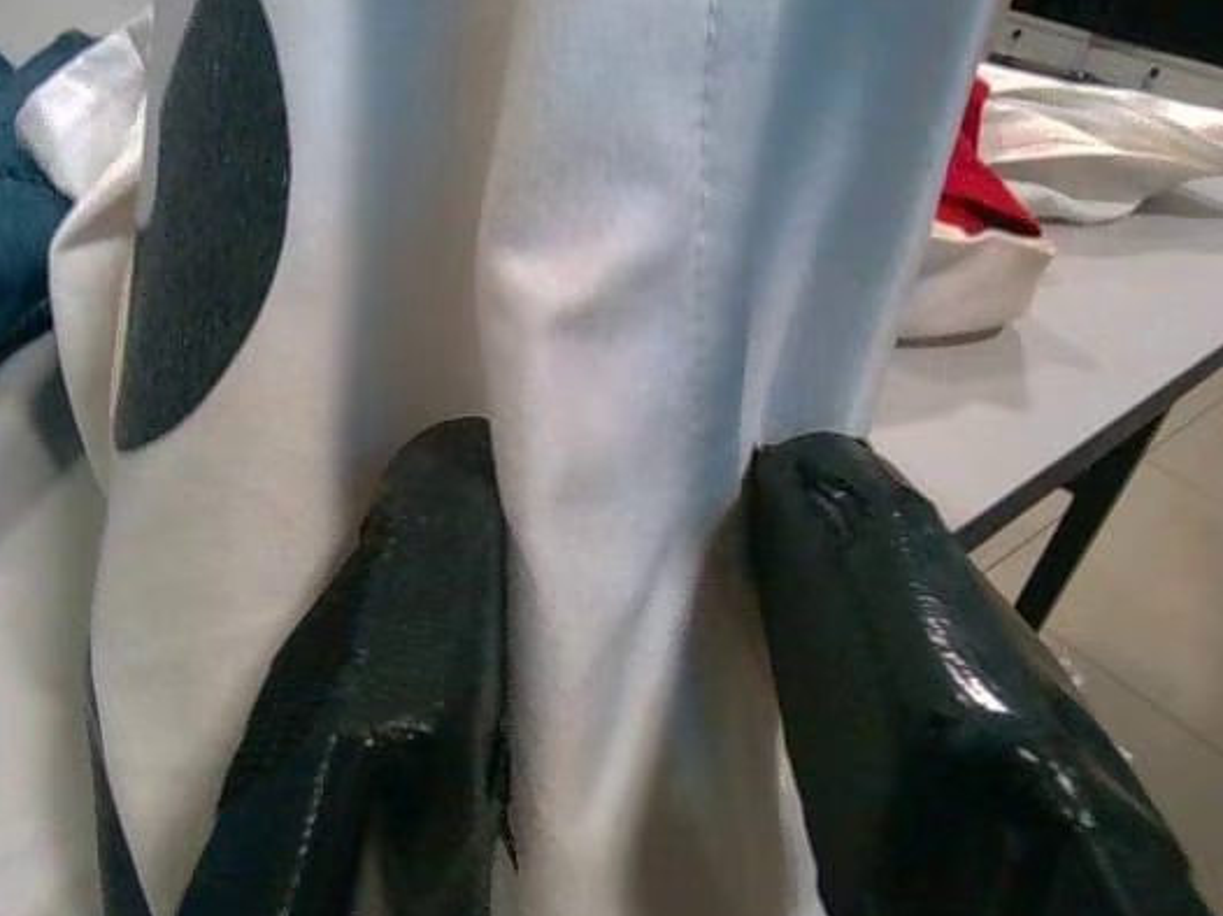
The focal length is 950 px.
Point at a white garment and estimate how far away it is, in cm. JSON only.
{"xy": [626, 101], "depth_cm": 7.4}
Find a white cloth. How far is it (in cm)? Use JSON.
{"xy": [1084, 149], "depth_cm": 44.7}
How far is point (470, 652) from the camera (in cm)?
6.3
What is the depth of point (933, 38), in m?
0.089
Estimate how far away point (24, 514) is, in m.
0.207
